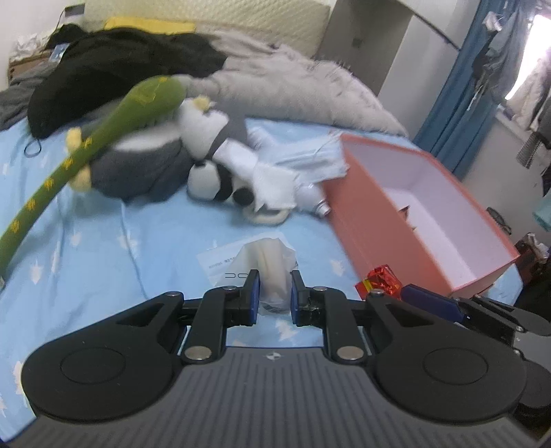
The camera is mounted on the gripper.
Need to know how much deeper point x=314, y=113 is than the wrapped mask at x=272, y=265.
Around 54 cm
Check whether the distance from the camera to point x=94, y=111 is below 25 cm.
No
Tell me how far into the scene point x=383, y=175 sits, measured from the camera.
Around 54 cm
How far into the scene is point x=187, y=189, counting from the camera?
Around 39 cm
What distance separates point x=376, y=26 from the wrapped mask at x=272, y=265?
Around 229 cm
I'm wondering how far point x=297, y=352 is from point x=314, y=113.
Around 71 cm
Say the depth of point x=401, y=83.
Around 169 cm
